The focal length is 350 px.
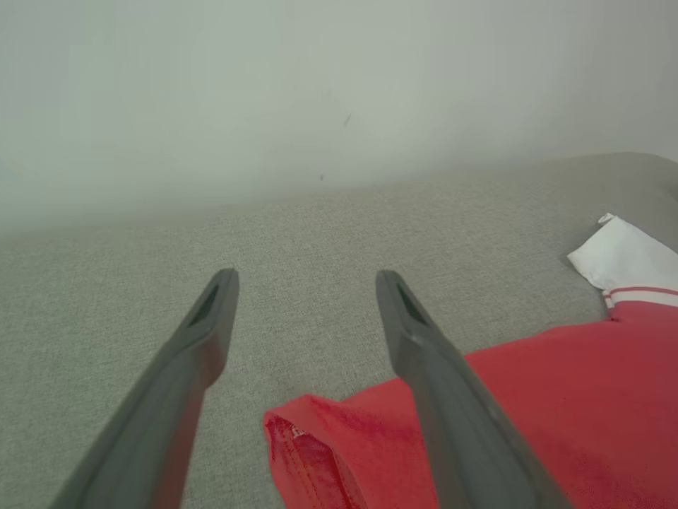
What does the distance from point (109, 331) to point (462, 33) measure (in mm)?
538

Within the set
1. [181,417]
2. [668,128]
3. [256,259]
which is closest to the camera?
[181,417]

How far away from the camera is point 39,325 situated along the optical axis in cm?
20.2

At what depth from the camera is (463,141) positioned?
606 mm

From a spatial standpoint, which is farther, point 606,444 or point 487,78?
point 487,78

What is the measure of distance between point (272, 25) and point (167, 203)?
0.850ft

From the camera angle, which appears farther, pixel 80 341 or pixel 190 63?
pixel 190 63

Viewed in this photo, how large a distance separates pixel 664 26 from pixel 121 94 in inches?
33.21

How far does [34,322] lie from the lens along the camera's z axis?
20.3 cm

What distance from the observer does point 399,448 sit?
0.572 ft

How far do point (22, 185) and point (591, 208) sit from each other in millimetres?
649

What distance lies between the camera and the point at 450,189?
1.302 feet

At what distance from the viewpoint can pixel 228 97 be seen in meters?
0.41

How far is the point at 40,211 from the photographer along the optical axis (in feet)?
1.29

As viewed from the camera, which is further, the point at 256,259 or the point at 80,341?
the point at 256,259

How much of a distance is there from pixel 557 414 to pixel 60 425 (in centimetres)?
27.6

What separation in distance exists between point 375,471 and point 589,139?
2.662 ft

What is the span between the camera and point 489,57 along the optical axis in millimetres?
520

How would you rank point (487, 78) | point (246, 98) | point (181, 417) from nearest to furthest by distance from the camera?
point (181, 417) < point (246, 98) < point (487, 78)

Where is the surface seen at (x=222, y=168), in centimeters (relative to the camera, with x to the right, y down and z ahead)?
(-16.0, -12.0, 46.4)

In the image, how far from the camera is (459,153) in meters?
0.62

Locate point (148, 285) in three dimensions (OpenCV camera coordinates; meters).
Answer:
(-0.140, 0.023, 0.236)

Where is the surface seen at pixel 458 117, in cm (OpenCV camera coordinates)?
(18.6, -21.5, 57.1)
